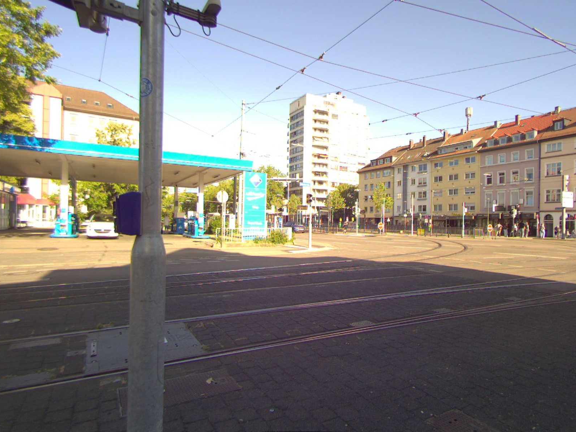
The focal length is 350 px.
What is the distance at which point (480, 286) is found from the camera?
24.1 ft

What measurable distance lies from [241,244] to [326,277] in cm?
1056

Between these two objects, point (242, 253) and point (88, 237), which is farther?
point (88, 237)

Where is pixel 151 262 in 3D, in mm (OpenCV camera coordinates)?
(-4381, 1431, 11589)

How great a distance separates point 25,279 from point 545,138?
64417 mm

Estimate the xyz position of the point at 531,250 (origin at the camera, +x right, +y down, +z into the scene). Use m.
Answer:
(11.42, 1.57, 16.15)

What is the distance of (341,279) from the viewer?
8.11m

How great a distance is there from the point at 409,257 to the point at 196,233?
16467 millimetres

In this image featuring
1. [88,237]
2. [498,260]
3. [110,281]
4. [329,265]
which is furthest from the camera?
[88,237]

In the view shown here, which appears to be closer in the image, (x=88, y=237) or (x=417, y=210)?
(x=88, y=237)

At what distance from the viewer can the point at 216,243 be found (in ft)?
58.9

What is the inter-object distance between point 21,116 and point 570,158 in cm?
7444

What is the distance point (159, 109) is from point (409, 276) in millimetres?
7736

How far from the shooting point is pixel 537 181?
5327 cm

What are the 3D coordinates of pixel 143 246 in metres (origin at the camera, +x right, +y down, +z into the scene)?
(-6.77, 1.37, 16.89)

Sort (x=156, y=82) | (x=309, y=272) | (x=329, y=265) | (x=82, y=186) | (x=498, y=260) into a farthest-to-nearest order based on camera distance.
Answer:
(x=82, y=186), (x=498, y=260), (x=329, y=265), (x=309, y=272), (x=156, y=82)

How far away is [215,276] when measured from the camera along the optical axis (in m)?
8.31

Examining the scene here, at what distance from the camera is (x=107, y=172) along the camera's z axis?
29.5 meters

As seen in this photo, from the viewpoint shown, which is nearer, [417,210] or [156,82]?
[156,82]

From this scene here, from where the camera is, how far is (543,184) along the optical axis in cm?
5261

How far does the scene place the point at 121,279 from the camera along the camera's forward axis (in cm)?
778

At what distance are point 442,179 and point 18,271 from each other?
7064cm

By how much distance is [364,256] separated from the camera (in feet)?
43.7
